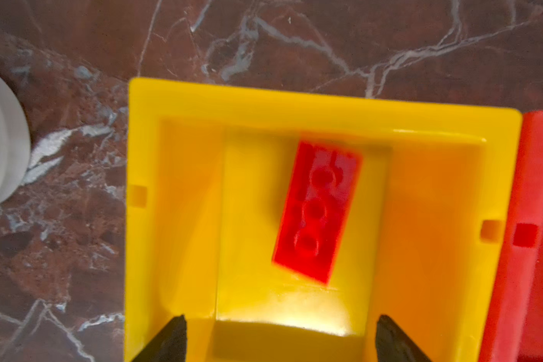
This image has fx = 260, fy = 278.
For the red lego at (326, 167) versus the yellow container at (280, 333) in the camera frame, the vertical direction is up.
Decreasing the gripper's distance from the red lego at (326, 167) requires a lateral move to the right.
